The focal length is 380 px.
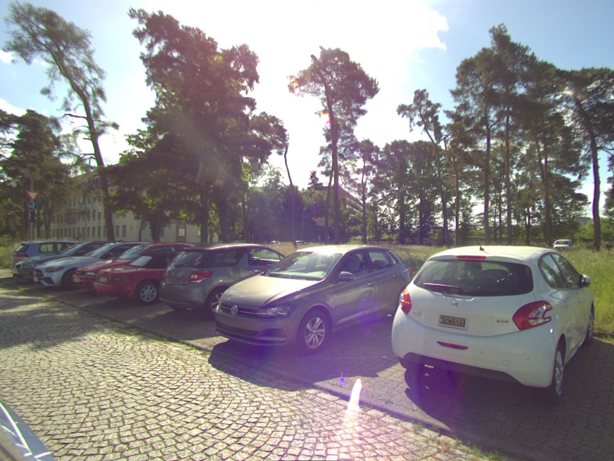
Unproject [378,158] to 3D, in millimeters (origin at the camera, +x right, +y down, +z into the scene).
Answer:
(11231, -10955, 59925)

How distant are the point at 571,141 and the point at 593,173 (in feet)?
13.7

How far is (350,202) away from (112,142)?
3848 cm

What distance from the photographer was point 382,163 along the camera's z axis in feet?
187

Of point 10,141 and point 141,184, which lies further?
point 10,141

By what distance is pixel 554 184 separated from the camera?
4562 cm

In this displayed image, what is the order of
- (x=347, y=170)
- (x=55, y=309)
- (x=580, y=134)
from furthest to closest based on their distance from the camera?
1. (x=347, y=170)
2. (x=580, y=134)
3. (x=55, y=309)

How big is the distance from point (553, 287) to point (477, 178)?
57.1m

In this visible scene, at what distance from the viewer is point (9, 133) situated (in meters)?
47.0

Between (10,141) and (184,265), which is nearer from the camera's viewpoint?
(184,265)

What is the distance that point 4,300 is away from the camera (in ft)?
32.2

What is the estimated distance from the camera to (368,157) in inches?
2290

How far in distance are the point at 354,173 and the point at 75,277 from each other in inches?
2188

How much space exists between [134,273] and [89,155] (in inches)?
1205

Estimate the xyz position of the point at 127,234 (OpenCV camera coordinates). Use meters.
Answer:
(-32.42, 0.70, 69.86)

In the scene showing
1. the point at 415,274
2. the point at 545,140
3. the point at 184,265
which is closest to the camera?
the point at 415,274

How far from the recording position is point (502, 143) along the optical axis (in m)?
40.7

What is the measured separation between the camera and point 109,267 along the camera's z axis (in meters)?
9.53

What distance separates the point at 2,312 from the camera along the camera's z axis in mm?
8099

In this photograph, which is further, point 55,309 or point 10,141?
point 10,141

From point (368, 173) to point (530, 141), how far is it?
74.2ft

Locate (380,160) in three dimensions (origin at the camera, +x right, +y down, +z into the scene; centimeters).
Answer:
(1157, -1064, 5997)

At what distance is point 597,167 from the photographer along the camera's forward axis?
37916mm
